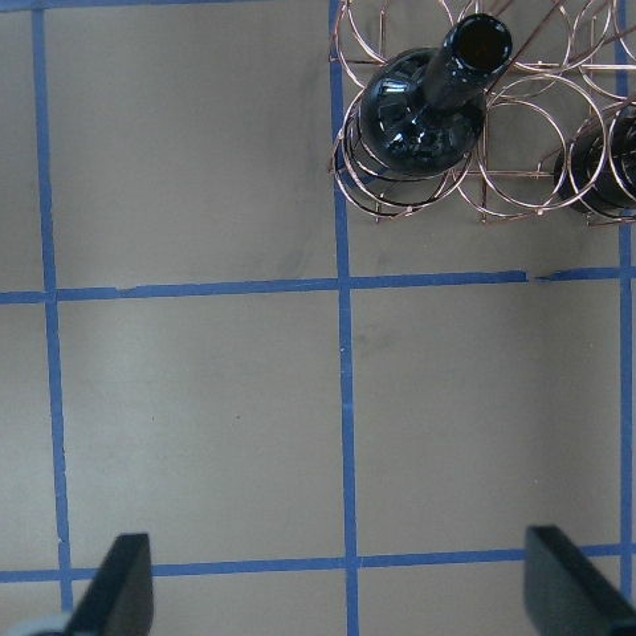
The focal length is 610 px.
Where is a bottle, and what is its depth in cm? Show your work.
Pixel: (422, 109)
Endpoints: (414, 49), (470, 150)
Size in the image = √((470 - 414)² + (150 - 49)²) = 115 px
Physical size ≈ 6.4 cm
Distance = focal length × physical size / size in the image = 610 × 6.4 / 115 = 33.9 cm
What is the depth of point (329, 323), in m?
0.513
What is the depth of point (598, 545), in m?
0.527
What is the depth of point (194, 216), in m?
0.506
